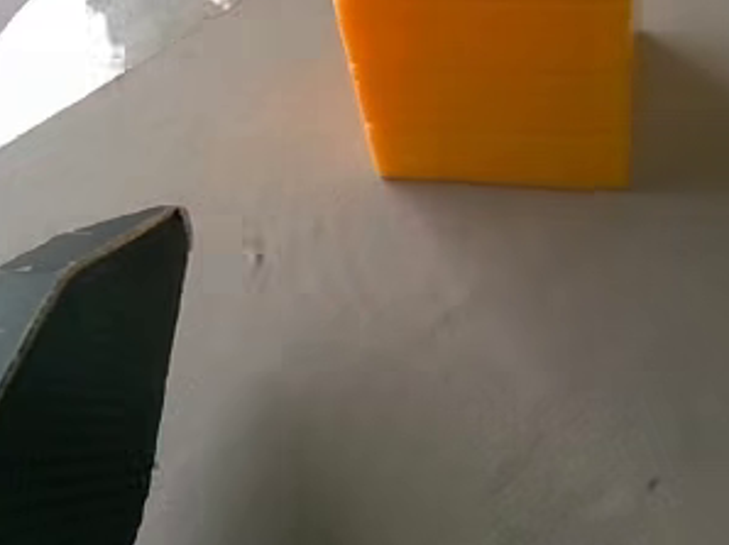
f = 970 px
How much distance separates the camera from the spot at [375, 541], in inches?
3.9 inches
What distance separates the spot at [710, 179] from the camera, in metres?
0.116 metres
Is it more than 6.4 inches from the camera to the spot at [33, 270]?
no
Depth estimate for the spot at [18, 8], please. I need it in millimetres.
169 millimetres
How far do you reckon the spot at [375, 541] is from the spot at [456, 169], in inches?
1.9 inches
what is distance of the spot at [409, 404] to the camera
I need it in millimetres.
108 millimetres
